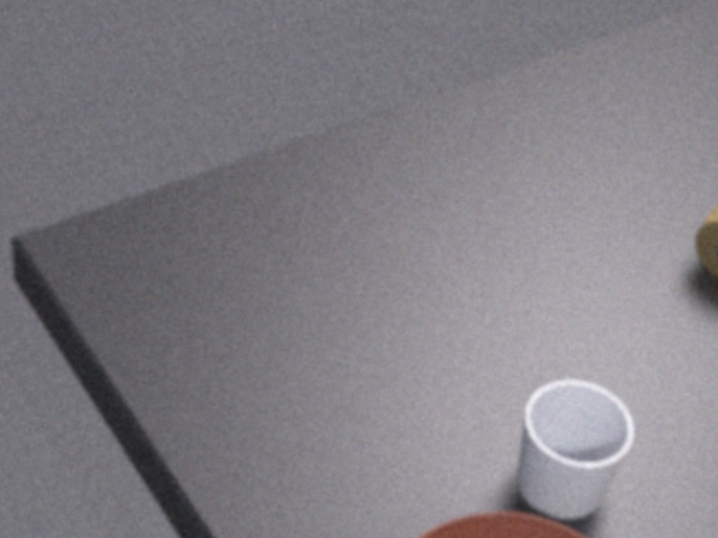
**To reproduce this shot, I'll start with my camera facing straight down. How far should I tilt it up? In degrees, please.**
44

